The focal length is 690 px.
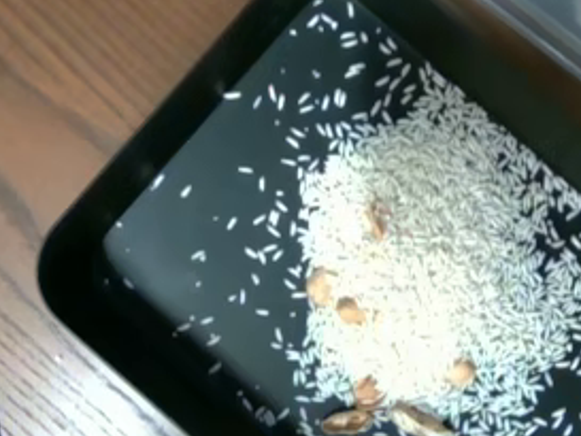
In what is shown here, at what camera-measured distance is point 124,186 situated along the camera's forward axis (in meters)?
0.30

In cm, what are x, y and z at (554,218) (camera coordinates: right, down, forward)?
(11.4, 0.0, 29.8)

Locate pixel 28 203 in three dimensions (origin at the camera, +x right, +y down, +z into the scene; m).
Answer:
(-0.117, -0.007, 0.308)

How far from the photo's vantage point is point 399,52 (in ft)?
0.97

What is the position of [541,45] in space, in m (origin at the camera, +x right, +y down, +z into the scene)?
(0.108, -0.074, 0.293)

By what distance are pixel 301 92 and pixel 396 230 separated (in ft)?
0.24

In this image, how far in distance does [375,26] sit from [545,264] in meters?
0.13

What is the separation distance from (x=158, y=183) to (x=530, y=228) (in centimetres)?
16.3

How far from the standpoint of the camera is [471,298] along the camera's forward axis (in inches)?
11.80

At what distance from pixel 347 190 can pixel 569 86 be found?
0.348ft

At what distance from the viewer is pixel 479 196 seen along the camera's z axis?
29.8cm

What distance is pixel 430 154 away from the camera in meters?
0.30

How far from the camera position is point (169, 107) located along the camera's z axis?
28.9 cm

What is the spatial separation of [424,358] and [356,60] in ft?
0.43

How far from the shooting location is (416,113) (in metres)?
0.30

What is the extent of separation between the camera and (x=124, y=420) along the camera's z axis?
1.018 feet

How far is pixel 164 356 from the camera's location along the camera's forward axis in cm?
30.4

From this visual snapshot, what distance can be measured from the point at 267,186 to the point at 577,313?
145 mm
